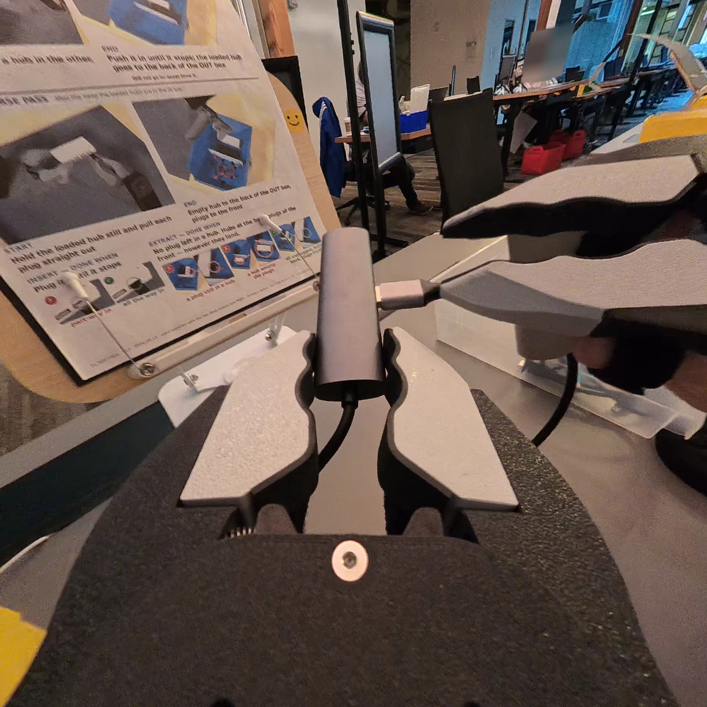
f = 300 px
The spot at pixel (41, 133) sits 0.22 m from the camera.
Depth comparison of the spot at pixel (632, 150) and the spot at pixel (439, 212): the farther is the spot at pixel (439, 212).
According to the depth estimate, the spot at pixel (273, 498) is 0.07 m from the camera.
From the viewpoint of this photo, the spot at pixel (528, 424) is 0.34 m away.
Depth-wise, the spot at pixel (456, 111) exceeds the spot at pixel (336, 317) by 1.02 m.
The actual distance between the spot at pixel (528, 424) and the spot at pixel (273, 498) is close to 0.35 m.
